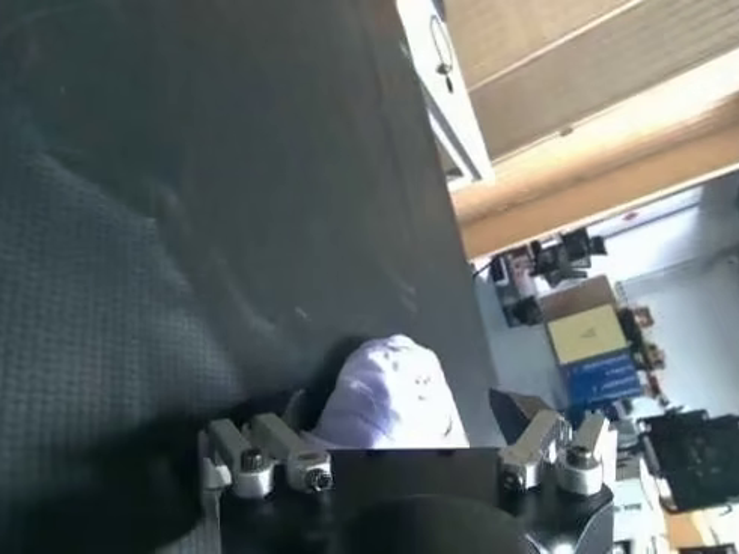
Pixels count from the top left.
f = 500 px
closer to viewer the spot at (682, 151) vs the shirt at pixel (390, 395) = the shirt at pixel (390, 395)
farthest of the spot at (559, 336) and the spot at (337, 89) = the spot at (559, 336)
the spot at (121, 477) distance from viewpoint = 5.6 inches
